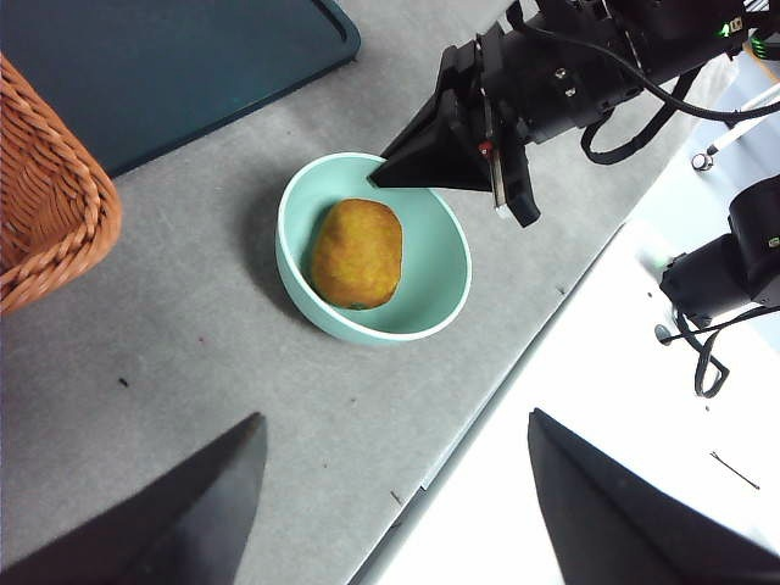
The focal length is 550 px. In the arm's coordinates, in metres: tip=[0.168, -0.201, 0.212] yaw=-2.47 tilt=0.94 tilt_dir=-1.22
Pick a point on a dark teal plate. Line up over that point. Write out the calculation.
Dark teal plate: pixel (184, 62)
Where the gripper would land: (249, 529)
Offset right in the image ~ -0.081 m
Offset up in the image ~ 0.277 m
Image right, in the arm's axes = (cos(yaw), sin(yaw)) = (cos(-2.47), sin(-2.47)) = (-0.783, -0.622)
Image up, in the arm's axes = (-sin(yaw), cos(yaw)) = (0.622, -0.783)
Move = offset right * image right + offset up * image up = -0.081 * (-0.783, -0.622) + 0.277 * (0.622, -0.783) = (0.236, -0.167) m
Target = tip + move = (0.168, -0.201) + (0.236, -0.167) = (0.404, -0.368) m
Length of the move = sqrt(0.236**2 + (-0.167)**2) = 0.289 m
Lined up to begin with (within 0.02 m)? 0.289 >= 0.02, so no
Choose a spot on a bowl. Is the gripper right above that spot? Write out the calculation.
Bowl: pixel (427, 287)
Where the gripper would land: (249, 529)
Offset right in the image ~ 0.086 m
Offset up in the image ~ 0.141 m
Image right, in the arm's axes = (cos(yaw), sin(yaw)) = (cos(-2.47), sin(-2.47)) = (-0.783, -0.622)
Image up, in the arm's axes = (-sin(yaw), cos(yaw)) = (0.622, -0.783)
Move = offset right * image right + offset up * image up = 0.086 * (-0.783, -0.622) + 0.141 * (0.622, -0.783) = (0.020, -0.164) m
Target = tip + move = (0.168, -0.201) + (0.020, -0.164) = (0.188, -0.365) m
Length of the move = sqrt(0.020**2 + (-0.164)**2) = 0.165 m
Lined up (within 0.02 m)? 0.165 >= 0.02, so no
